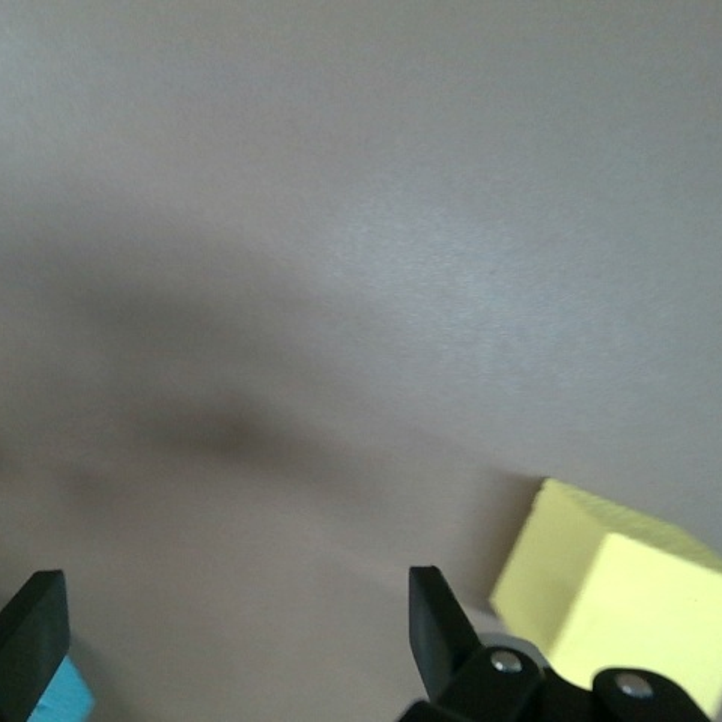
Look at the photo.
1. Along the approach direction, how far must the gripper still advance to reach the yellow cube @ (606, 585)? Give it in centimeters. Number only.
3.9
